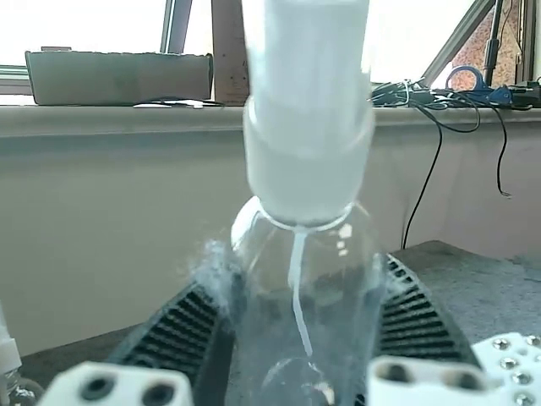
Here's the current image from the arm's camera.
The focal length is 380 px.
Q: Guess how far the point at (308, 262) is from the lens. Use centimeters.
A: 9.5 centimeters
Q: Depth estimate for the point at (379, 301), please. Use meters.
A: 0.099 meters
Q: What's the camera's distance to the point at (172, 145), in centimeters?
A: 48.5 centimeters
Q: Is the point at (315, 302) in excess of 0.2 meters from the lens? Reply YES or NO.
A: NO
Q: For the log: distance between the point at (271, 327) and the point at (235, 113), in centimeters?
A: 44.8 centimeters
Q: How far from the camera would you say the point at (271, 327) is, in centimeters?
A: 10.3 centimeters
